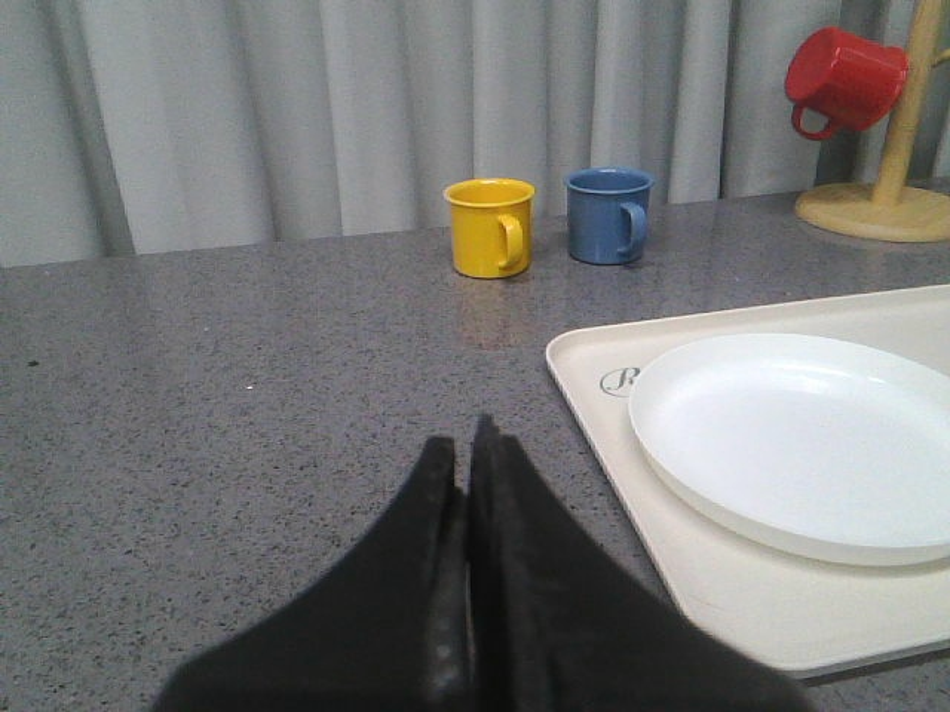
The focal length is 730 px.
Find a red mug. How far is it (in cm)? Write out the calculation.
Pixel: (846, 77)
Endpoints: (789, 71), (893, 105)
Size in pixels = sqrt((893 - 789)^2 + (105 - 71)^2) = 109 px
Real size: about 9.3 cm
Distance from the camera = focal length * real size / size in pixels = 730 * 9.3 / 109 = 62.3 cm
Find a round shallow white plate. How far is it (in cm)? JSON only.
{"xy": [806, 444], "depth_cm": 38.5}
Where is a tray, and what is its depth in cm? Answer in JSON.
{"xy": [806, 616], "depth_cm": 28.9}
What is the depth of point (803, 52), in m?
0.661
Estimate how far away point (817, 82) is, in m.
0.629
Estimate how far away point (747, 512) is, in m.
0.341
